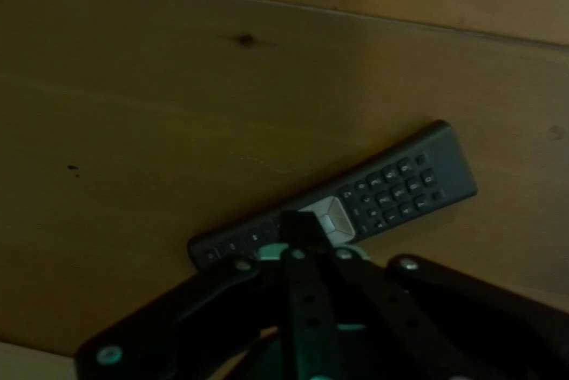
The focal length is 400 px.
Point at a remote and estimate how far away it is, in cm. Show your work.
Position in the image: (414, 179)
Edges: (194, 264), (462, 154)
Size in the image = √((462 - 194)² + (264 - 154)²) = 290 px
Real size ≈ 18.8 cm
Depth = focal length × real size / size in the image = 400 × 18.8 / 290 = 25.9 cm
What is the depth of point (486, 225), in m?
0.274
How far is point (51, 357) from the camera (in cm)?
34.3
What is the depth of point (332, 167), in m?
0.276
